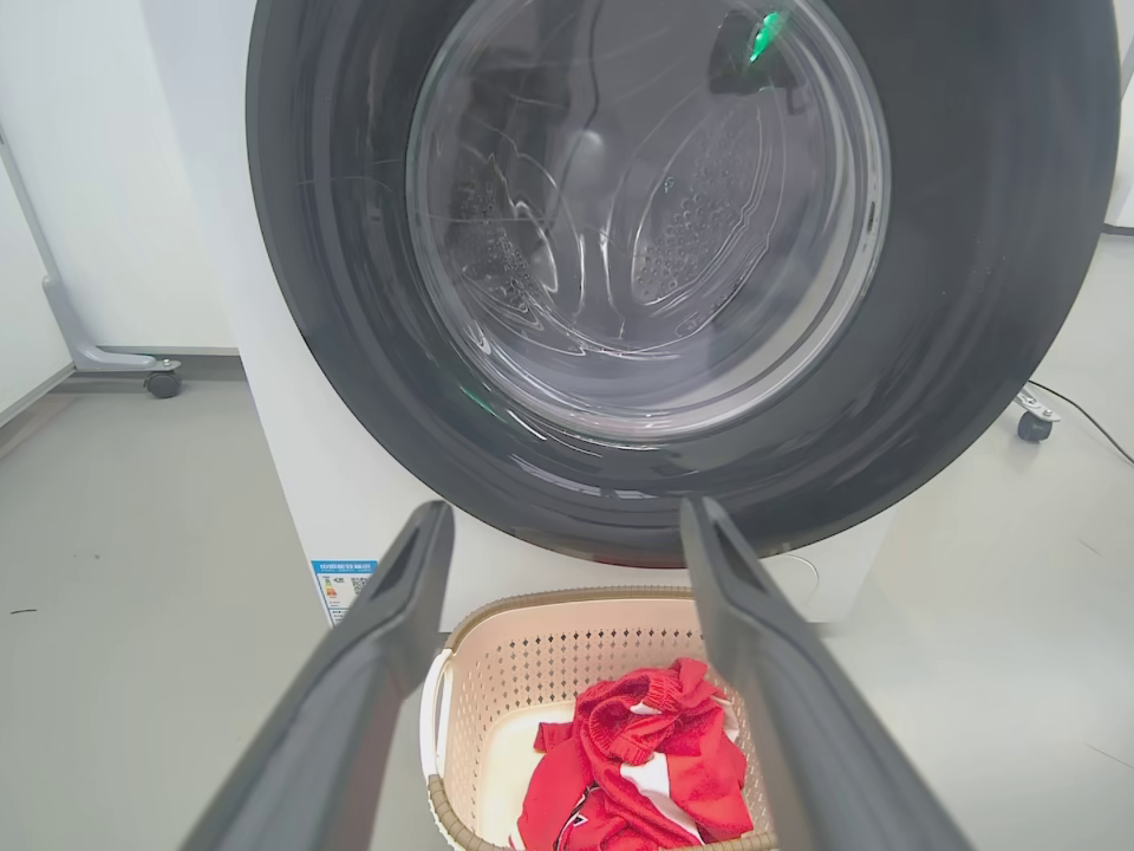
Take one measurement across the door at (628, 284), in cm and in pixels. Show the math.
True size ≈ 46.0 cm
Opposite edges: (279, 284), (1080, 284)
Apparent size = 1080 − 279 = 801 px
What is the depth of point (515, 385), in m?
0.456
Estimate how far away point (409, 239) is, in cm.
39.8
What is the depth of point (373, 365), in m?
0.412
